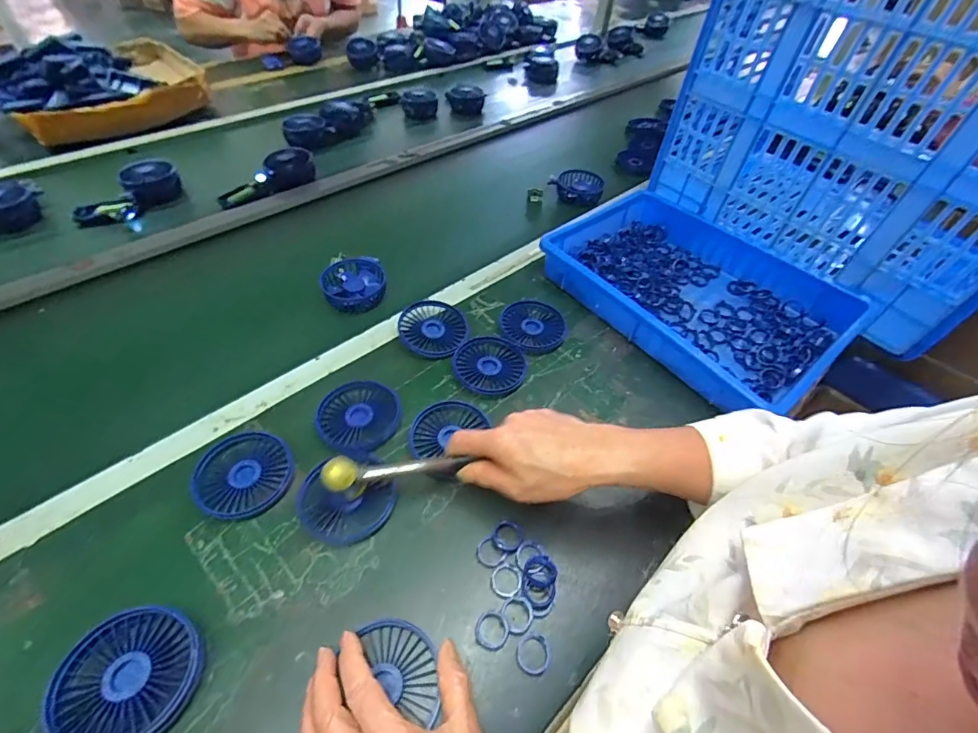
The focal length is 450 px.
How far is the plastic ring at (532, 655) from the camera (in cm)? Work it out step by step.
Opposite edges: (533, 633), (533, 676)
Physical size ≈ 3.6 cm
Size in pixels = 676 − 633 = 43 px
Distance from the camera = focal length × physical size / size in pixels = 450 × 3.6 / 43 = 37.7 cm
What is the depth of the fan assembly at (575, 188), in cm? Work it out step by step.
Opposite edges: (547, 181), (603, 193)
Physical size ≈ 10.8 cm
Size in pixels = √((603 − 547)² + (193 − 181)²) = 57 px
Distance from the camera = focal length × physical size / size in pixels = 450 × 10.8 / 57 = 85.3 cm
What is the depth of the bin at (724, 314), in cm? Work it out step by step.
Opposite edges: (547, 234), (825, 373)
Physical size ≈ 42.5 cm
Size in pixels = √((825 − 547)² + (373 − 234)²) = 311 px
Distance from the camera = focal length × physical size / size in pixels = 450 × 42.5 / 311 = 61.5 cm
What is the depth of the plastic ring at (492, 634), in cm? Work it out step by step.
Opposite edges: (492, 611), (492, 651)
Physical size ≈ 3.3 cm
Size in pixels = 651 − 611 = 40 px
Distance from the camera = focal length × physical size / size in pixels = 450 × 3.3 / 40 = 37.1 cm
